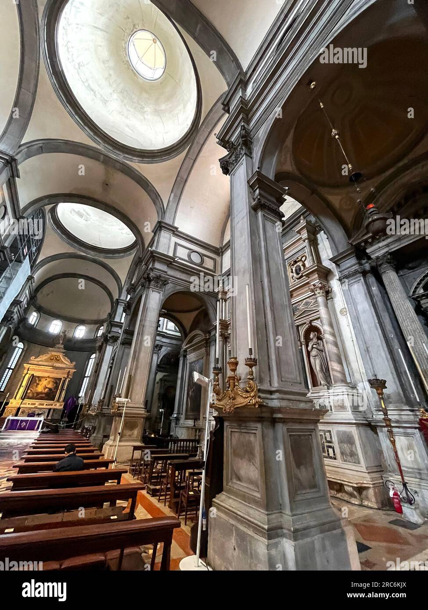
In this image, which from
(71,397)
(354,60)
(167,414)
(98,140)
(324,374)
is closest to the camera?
(354,60)

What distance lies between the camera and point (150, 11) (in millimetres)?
8438

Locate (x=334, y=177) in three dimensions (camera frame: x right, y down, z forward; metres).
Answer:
(2.80, -2.97, 5.42)

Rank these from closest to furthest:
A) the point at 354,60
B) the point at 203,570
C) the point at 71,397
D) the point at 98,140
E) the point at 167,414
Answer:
the point at 203,570 → the point at 354,60 → the point at 98,140 → the point at 167,414 → the point at 71,397

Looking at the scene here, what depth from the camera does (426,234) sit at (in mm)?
4496

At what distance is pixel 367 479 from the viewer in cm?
393

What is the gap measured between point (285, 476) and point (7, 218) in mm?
11122

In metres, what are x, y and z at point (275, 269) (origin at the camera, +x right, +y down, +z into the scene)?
(0.88, -0.50, 3.29)

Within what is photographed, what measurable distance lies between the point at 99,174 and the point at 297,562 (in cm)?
1259

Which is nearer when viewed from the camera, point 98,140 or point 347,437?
point 347,437

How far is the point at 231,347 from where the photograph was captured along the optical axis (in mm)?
3070

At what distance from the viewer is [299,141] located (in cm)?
457

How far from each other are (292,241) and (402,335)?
13.1ft

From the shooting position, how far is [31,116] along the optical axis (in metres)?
7.81

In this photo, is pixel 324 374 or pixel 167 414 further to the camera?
pixel 167 414

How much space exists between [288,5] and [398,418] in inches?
292

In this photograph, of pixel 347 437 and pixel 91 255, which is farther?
pixel 91 255

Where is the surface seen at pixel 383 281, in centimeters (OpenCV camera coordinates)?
(366, -50, 502)

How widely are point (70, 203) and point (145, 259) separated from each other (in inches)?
355

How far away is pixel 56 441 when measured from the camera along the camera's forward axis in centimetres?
652

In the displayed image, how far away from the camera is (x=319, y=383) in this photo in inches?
219

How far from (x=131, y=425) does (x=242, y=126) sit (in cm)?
775

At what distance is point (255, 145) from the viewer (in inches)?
167
